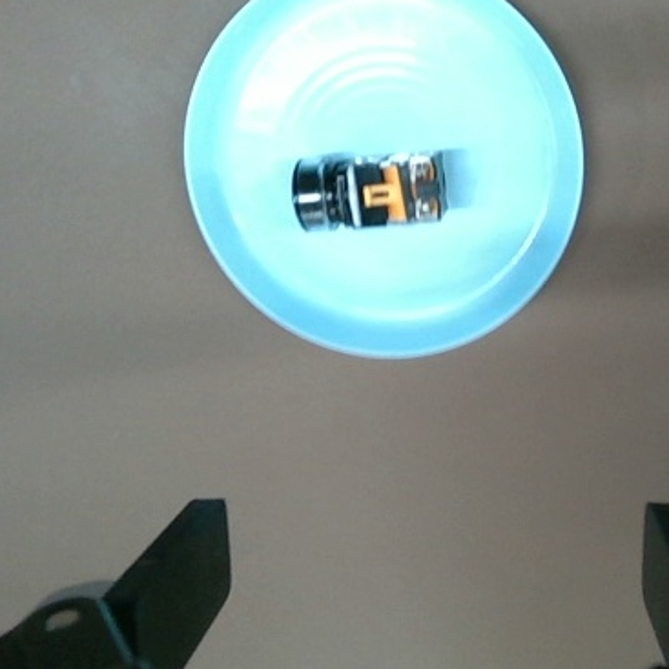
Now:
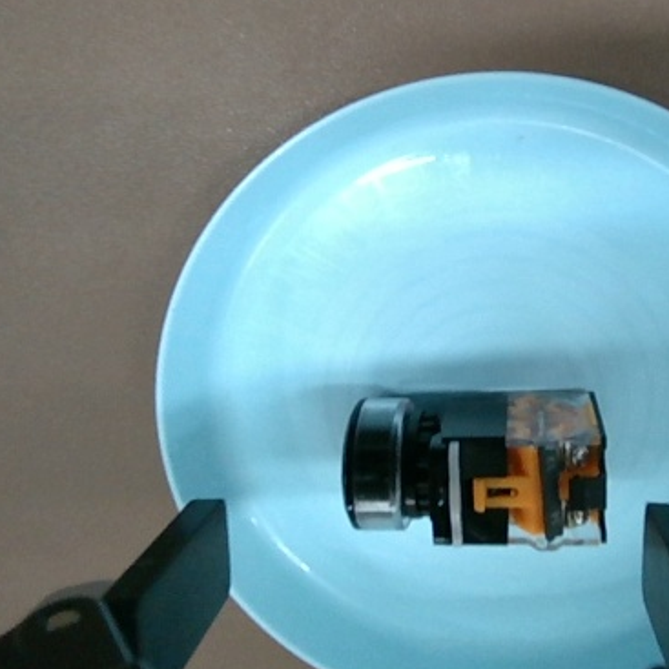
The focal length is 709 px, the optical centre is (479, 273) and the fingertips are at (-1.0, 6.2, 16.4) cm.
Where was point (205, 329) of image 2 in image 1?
[210, 128]
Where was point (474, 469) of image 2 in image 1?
[363, 180]
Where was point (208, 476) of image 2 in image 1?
[221, 221]
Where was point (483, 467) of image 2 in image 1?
[368, 179]
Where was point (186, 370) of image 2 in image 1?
[201, 155]
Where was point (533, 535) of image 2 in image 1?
[399, 218]
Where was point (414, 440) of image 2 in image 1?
[331, 176]
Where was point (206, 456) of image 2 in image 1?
[219, 207]
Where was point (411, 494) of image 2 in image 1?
[332, 206]
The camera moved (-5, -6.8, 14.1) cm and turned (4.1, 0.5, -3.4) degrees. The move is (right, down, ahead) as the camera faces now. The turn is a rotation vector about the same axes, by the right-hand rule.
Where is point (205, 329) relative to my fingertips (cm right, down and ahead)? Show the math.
In image 1: (210, 128)
Lens distortion: small
With the camera's turn undone = (210, 128) rotated by (-4.1, -0.5, 3.4) degrees = (214, 164)
Disparity in y = 164 - 329 = -165 px
Pixels from centre = 164 - 273 = -109 px
Depth = (focal length * move down - pixels from centre * move ahead) / disparity = (709 * (-6.8) - (-109) * 14.1) / (-165) = (-4821.2 - (-1536.9)) / (-165) = -3284.3 / (-165) = 19.9 cm
Right of the camera = (x - centre x) * depth / focal length = (205 - 479) * 19.9 / 709 = -7.7 cm
Down from the camera = (y - centre y) * depth / focal length = (329 - 273) * 19.9 / 709 = 1.6 cm
Offset = (right, down, depth) - fingertips = (-7.7, 1.6, 19.9) - (-1.0, 6.2, 16.4) = (-6.7, -4.6, 3.5) cm
If I closed now, would that point be between the fingertips? no
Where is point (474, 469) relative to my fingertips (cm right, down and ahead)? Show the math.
In image 1: (363, 180)
Lens distortion: small
With the camera's turn undone = (363, 180) rotated by (-4.1, -0.5, 3.4) degrees = (362, 224)
Disparity in y = 224 - 469 = -245 px
Pixels from centre = 224 - 273 = -49 px
Depth = (focal length * move down - pixels from centre * move ahead) / disparity = (709 * (-6.8) - (-49) * 14.1) / (-245) = (-4821.2 - (-690.9)) / (-245) = -4130.3 / (-245) = 16.9 cm
Right of the camera = (x - centre x) * depth / focal length = (474 - 479) * 16.9 / 709 = -0.1 cm
Down from the camera = (y - centre y) * depth / focal length = (469 - 273) * 16.9 / 709 = 4.7 cm
Offset = (right, down, depth) - fingertips = (-0.1, 4.7, 16.9) - (-1.0, 6.2, 16.4) = (0.9, -1.5, 0.5) cm
If I closed now, would that point be between the fingertips? maybe
